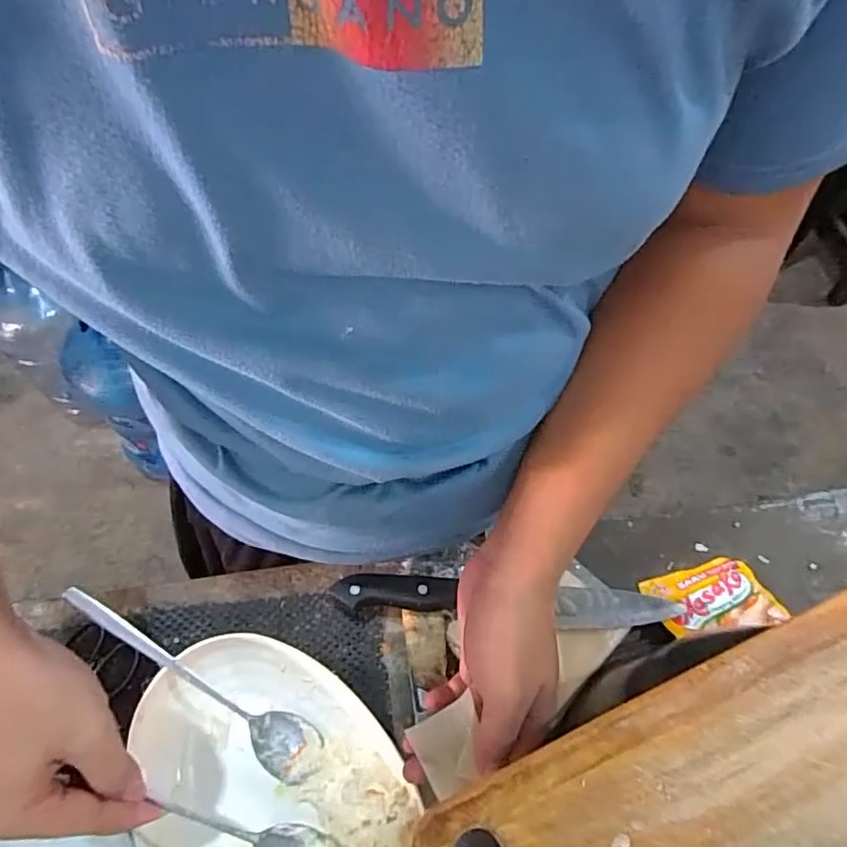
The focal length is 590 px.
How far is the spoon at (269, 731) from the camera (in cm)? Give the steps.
Opposite edges: (74, 588), (303, 781)
Actual size across the line of sight: about 20.1 cm
Size in the image = sqrt((303 - 74)^2 + (781 - 588)^2) = 299 px
Distance = focal length * actual size / size in the image = 590 * 20.1 / 299 = 39.7 cm
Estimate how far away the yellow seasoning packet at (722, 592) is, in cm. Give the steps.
Opposite edges: (638, 583), (789, 617)
Actual size across the line of sight: about 11.8 cm
Size in the image = sqrt((789 - 638)^2 + (617 - 583)^2) = 155 px
Distance = focal length * actual size / size in the image = 590 * 11.8 / 155 = 44.9 cm
